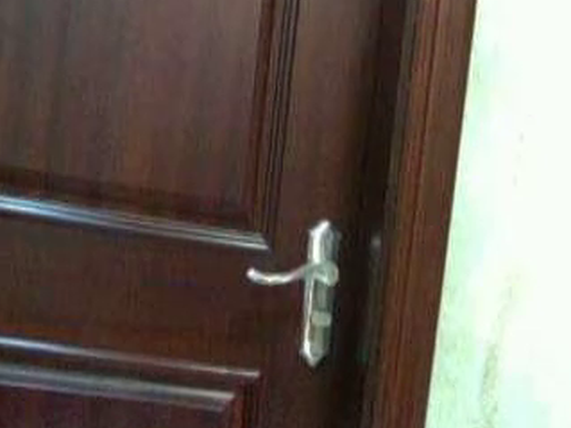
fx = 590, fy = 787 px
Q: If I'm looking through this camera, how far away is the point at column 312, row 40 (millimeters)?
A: 785 millimeters.
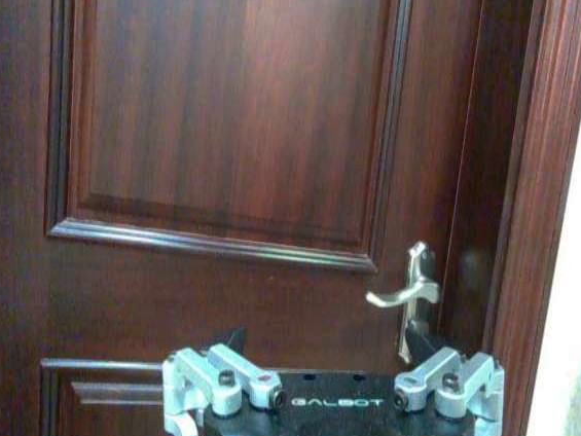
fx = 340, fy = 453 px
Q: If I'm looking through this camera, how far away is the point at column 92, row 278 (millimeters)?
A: 449 millimeters.
